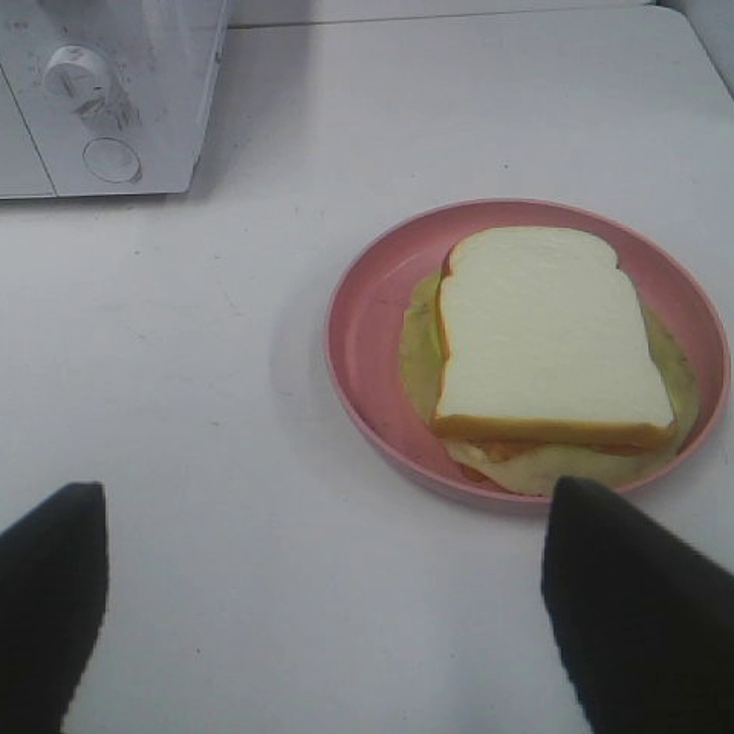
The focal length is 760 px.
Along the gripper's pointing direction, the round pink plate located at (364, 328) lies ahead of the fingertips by 321 millimetres.
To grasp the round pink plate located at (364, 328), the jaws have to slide right.
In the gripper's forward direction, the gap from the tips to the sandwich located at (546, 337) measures 252 millimetres.
